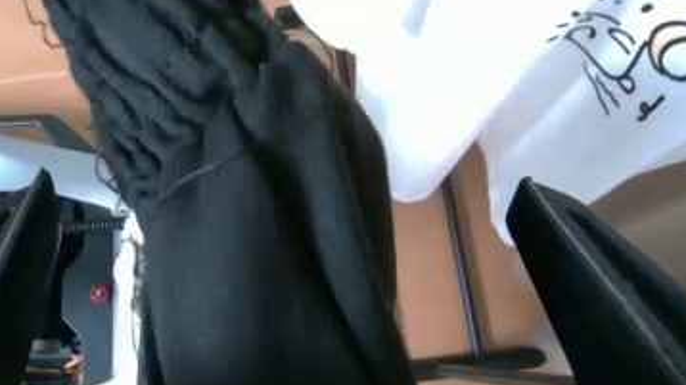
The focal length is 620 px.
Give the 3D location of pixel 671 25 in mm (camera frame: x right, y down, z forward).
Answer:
(252, -129, 534)

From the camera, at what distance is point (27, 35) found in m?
1.21

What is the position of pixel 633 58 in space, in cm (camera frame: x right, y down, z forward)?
(24.4, -11.3, 58.1)

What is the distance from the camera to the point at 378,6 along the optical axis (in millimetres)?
672

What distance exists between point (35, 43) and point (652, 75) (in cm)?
112.1

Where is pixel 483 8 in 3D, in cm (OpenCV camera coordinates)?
(13.1, -17.5, 63.1)

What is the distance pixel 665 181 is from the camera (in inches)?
32.34

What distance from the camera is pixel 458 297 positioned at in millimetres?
1240

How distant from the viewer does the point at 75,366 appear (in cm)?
92.2

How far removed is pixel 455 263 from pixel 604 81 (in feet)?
2.19

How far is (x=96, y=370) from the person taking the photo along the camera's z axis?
0.89 metres

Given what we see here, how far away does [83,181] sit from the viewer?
92.3 centimetres

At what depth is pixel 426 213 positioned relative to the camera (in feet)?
4.10

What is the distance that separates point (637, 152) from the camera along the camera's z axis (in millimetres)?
623
